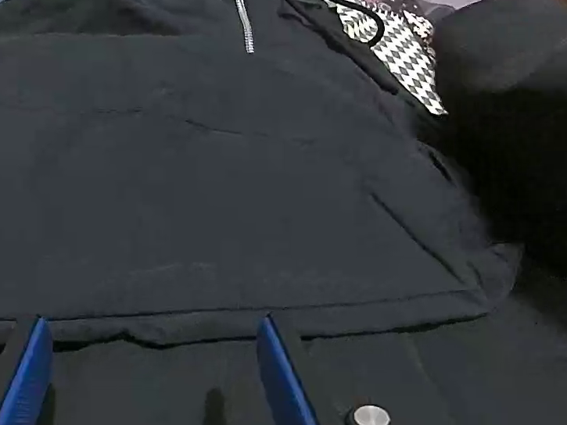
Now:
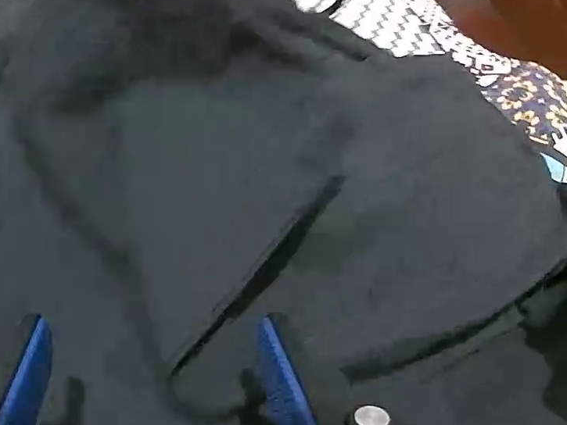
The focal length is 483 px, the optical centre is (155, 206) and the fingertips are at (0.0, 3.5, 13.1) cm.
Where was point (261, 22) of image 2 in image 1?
[315, 36]
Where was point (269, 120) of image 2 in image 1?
[310, 112]
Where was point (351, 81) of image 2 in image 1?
[379, 103]
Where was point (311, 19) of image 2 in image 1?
[355, 46]
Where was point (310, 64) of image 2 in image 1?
[348, 81]
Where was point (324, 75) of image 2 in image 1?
[359, 93]
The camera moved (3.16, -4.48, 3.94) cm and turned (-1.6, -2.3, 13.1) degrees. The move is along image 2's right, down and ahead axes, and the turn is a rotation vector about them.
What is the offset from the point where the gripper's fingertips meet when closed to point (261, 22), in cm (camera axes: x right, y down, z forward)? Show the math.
Same point in image 1: (315, 36)
Lens distortion: too large to triangulate
Depth ~ 28.9 cm
Right of the camera ~ 6.8 cm
Down from the camera ~ -11.9 cm
From the fingertips = (right, down, depth) - fingertips = (6.8, -11.9, 28.9) - (0.0, 3.5, 13.1) = (6.8, -15.4, 15.8) cm
If I closed now, would that point be between the fingertips? no
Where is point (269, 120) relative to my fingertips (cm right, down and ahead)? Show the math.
Same point in image 1: (310, 112)
Lens distortion: too large to triangulate
Depth ~ 17.7 cm
Right of the camera ~ 4.3 cm
Down from the camera ~ -3.3 cm
From the fingertips = (right, down, depth) - fingertips = (4.3, -3.3, 17.7) - (0.0, 3.5, 13.1) = (4.3, -6.8, 4.6) cm
If I closed now, would that point be between the fingertips? no
